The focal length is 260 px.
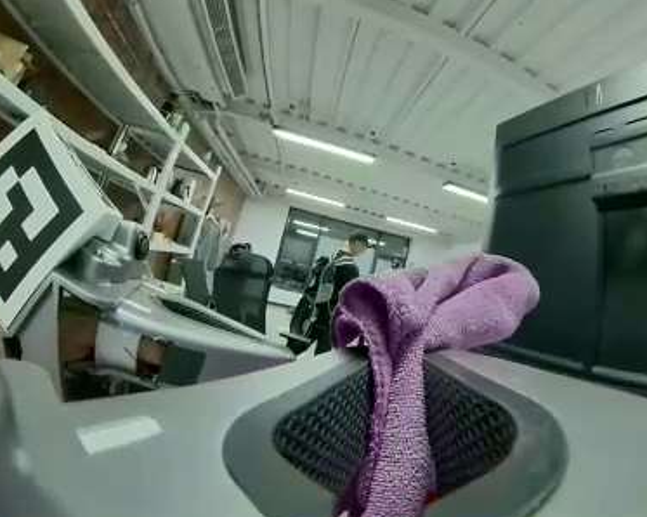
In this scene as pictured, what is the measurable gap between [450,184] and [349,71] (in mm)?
1825

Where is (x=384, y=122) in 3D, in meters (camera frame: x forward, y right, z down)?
(2.560, 0.608, -1.480)

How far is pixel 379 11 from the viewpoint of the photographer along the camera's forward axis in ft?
3.648

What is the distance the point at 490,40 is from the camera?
110.9 centimetres

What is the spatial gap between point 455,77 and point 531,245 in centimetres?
192.9

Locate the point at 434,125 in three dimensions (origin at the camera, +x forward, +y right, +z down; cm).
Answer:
(229.6, 109.6, -136.2)

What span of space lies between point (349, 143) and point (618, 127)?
123.38 inches

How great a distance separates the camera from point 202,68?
77.51 inches

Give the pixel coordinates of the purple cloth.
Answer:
(427, 306)

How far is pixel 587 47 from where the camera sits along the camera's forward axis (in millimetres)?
755

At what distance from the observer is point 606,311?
234mm

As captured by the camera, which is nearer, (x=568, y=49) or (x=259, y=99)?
(x=568, y=49)

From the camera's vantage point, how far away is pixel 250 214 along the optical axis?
438.8 cm

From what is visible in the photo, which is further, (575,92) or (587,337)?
(575,92)

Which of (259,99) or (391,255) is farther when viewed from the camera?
(391,255)

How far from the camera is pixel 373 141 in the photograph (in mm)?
3041

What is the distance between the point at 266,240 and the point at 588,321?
4372 millimetres

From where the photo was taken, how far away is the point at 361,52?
1679mm
